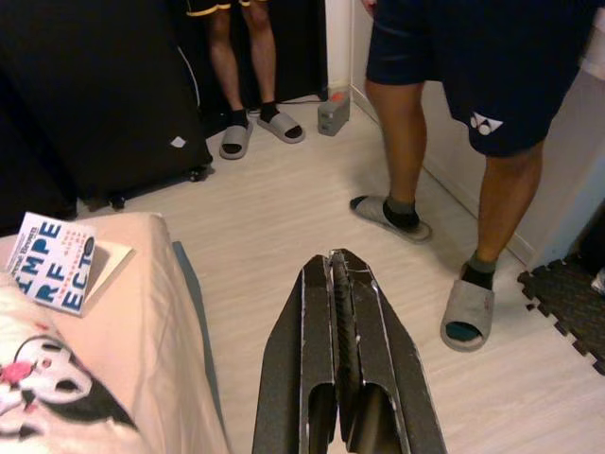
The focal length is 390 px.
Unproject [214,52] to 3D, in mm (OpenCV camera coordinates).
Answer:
(-336, -640, 1437)

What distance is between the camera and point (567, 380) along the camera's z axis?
87.1cm

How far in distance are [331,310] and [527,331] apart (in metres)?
1.06

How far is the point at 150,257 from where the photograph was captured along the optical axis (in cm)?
72.0

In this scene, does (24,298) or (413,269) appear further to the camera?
(413,269)

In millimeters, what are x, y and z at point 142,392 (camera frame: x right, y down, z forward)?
(-213, 214, 512)

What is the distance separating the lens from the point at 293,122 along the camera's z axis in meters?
1.65

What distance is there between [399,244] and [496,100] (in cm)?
59.2

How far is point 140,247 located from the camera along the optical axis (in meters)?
0.73

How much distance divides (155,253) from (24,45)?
2.340ft

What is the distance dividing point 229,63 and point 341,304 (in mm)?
1560

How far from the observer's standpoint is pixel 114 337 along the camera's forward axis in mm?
585

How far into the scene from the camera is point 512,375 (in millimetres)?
886

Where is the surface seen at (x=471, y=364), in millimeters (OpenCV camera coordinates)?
(382, 317, 911)

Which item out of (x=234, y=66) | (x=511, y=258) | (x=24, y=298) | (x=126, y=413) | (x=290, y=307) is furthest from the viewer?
(x=234, y=66)

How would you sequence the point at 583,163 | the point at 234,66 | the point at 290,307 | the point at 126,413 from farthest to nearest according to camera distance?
the point at 234,66, the point at 583,163, the point at 126,413, the point at 290,307

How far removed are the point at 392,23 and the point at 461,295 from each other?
646 millimetres

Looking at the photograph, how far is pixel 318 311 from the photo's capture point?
81 millimetres

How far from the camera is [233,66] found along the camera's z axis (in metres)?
1.50

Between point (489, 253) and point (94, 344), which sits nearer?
point (94, 344)

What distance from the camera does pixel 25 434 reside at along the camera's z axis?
0.32 m

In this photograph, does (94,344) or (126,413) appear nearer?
(126,413)

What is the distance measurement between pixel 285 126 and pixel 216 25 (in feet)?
1.49
